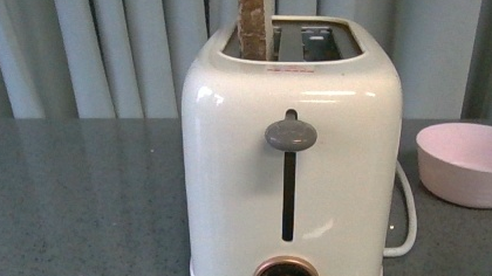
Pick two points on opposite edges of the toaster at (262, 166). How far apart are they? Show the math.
True size ≈ 11.7 cm
Edge pixels: (185, 166), (394, 166)
Size in the image = 394 - 185 = 209 px
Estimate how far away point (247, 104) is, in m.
0.235
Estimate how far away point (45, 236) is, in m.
0.397
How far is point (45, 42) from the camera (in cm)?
62.0
